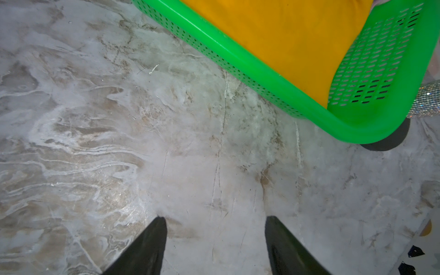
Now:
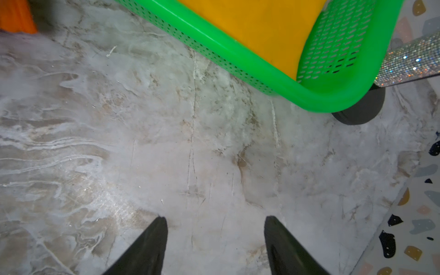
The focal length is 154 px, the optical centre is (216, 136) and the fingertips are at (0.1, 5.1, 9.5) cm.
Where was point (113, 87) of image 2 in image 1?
[152, 101]
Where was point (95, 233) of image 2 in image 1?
[125, 237]
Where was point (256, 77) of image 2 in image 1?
[287, 102]
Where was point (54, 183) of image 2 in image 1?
[94, 186]
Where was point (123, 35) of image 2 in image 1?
[164, 55]
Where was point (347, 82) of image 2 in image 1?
[378, 114]
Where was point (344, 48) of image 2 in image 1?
[374, 80]
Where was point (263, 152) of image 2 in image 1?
[286, 171]
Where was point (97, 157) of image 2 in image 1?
[133, 165]
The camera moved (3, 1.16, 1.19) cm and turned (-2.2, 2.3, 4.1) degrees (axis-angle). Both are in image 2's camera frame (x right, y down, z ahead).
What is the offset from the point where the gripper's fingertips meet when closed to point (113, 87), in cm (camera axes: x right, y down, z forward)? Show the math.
Match in image 1: (152, 101)
Lens distortion: small
Without the rotation = (152, 101) rotated by (2.2, -2.3, -4.1) degrees = (141, 99)
Disparity in x = 141 - 113 = 28 px
Pixels from centre = 141 - 216 = -75 px
Depth = (focal length × move right - pixels from centre × move ahead) / disparity = (154 × 3 - (-75) × 1.19) / 28 = (462 - (-89.25)) / 28 = 551.25 / 28 = 19.7 cm
Right of the camera ≈ -13.2 cm
Down from the camera ≈ -5.9 cm
Offset = (right, down, depth) - fingertips = (-13.2, -5.9, 19.7) - (0.1, 5.1, 9.5) = (-13.3, -11.0, 10.2) cm
Between the fingers? no
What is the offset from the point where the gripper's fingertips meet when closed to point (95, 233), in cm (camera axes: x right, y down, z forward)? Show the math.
Match in image 1: (125, 237)
Lens distortion: small
Without the rotation = (125, 237) rotated by (2.2, -2.3, -4.1) degrees = (126, 237)
Disparity in x = 126 - 95 = 31 px
Pixels from centre = 126 - 216 = -90 px
Depth = (focal length × move right - pixels from centre × move ahead) / disparity = (154 × 3 - (-90) × 1.19) / 31 = (462 - (-107.1)) / 31 = 569.1 / 31 = 18.4 cm
Right of the camera ≈ -14.5 cm
Down from the camera ≈ 10.8 cm
Offset = (right, down, depth) - fingertips = (-14.5, 10.8, 18.4) - (0.1, 5.1, 9.5) = (-14.6, 5.7, 8.9) cm
Between the fingers? no
